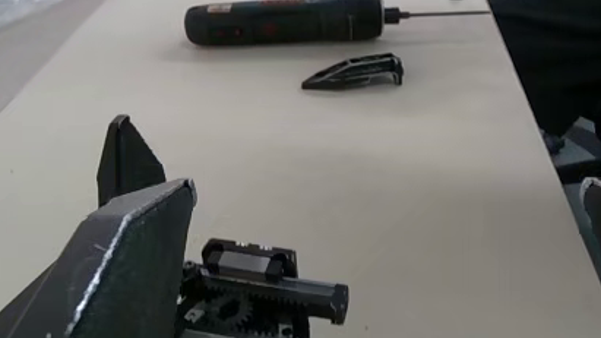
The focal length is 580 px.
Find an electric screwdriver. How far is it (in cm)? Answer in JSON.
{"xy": [339, 18], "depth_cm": 49.6}
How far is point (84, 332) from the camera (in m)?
0.061
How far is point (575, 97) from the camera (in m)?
0.904
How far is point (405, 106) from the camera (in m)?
0.425
